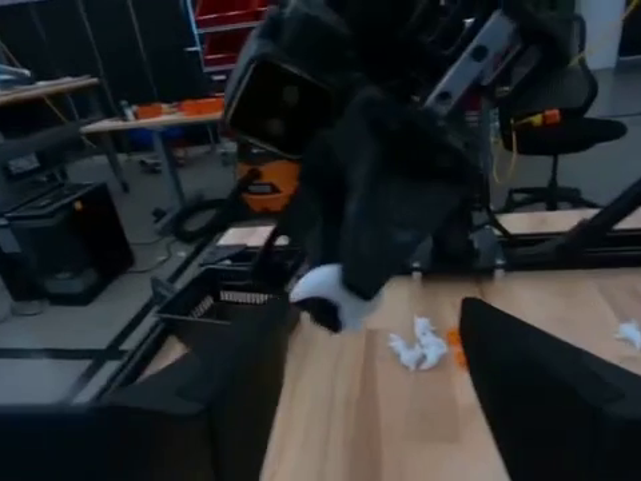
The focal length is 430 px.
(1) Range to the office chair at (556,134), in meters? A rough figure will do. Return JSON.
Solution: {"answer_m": 2.22}
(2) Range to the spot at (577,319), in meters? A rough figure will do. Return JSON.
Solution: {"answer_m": 0.46}
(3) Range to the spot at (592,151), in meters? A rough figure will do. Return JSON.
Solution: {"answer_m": 3.35}
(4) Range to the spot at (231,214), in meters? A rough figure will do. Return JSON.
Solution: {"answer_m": 3.08}
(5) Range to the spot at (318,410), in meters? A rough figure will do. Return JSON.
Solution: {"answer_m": 0.41}
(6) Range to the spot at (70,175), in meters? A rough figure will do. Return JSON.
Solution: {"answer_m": 4.01}
